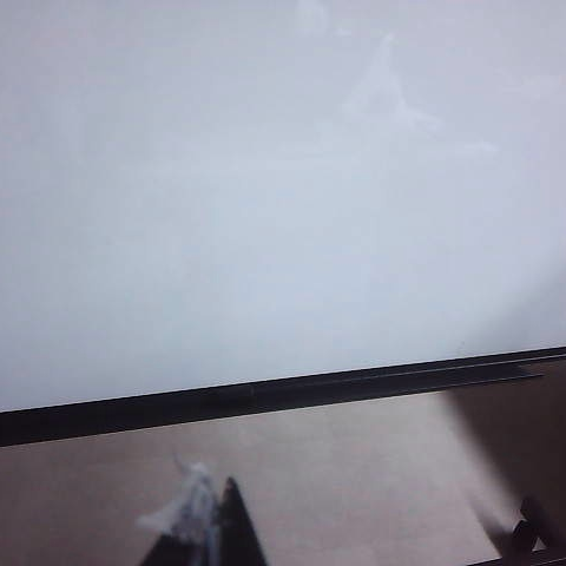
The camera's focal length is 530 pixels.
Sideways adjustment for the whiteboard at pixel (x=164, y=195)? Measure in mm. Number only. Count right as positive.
-67
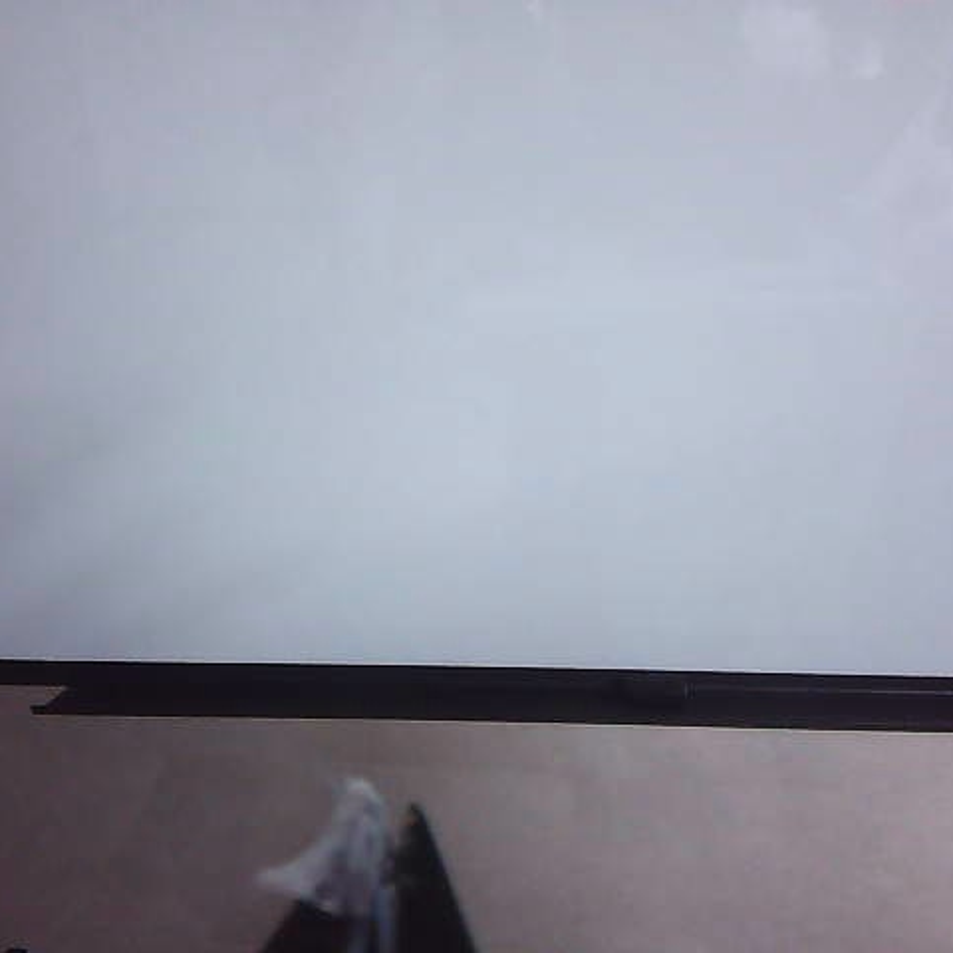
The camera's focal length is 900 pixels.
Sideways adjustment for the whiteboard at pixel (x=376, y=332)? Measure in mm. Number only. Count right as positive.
-38
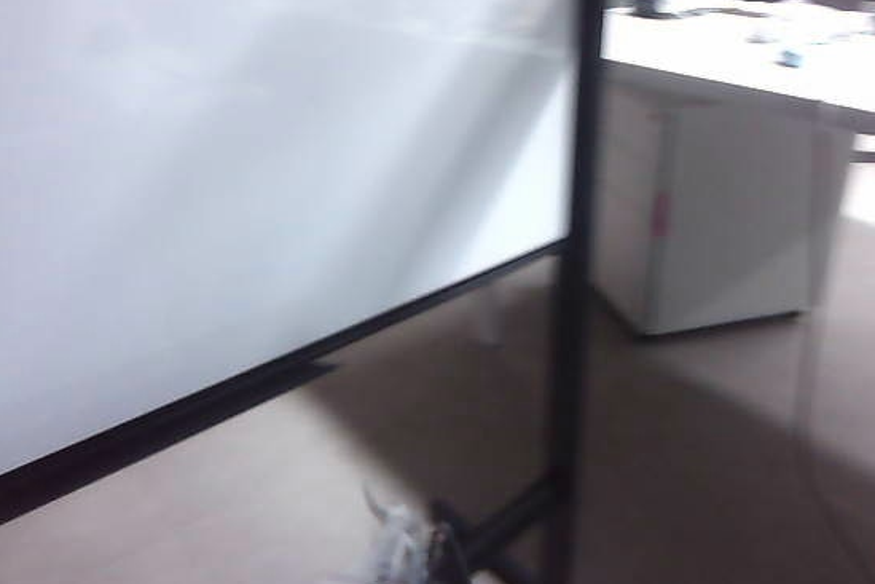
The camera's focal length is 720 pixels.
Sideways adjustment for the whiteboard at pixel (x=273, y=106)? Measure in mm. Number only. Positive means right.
-139
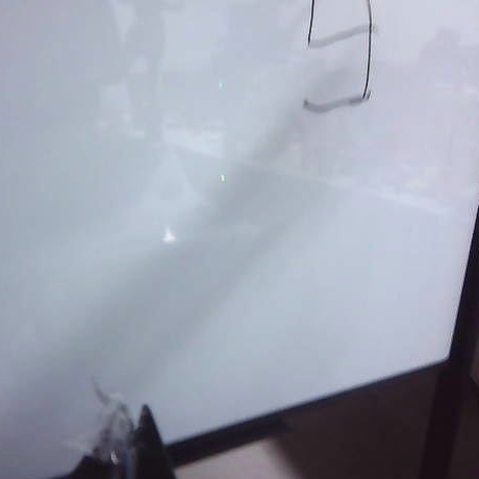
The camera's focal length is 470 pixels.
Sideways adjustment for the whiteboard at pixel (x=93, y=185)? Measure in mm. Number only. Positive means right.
-71
